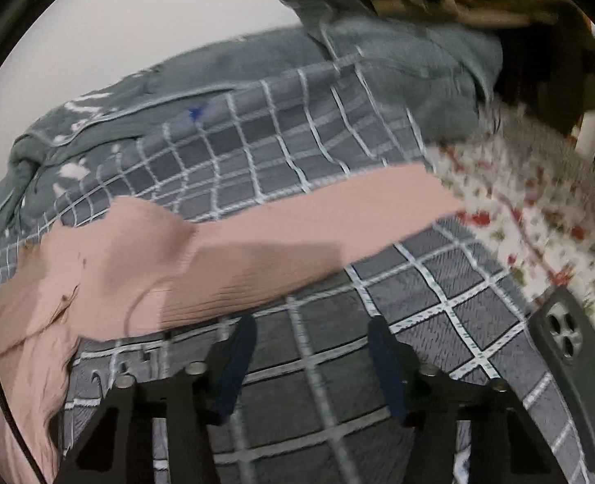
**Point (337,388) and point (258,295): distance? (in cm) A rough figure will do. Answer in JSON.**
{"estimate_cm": 7}

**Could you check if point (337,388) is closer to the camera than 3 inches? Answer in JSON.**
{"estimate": false}

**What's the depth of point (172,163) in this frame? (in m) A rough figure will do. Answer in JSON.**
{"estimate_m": 0.28}

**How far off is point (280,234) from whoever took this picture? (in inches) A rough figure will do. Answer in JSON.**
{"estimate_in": 7}

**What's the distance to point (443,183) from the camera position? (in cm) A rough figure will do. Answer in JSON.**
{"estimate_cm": 23}

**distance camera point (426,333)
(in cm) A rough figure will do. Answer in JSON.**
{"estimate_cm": 12}

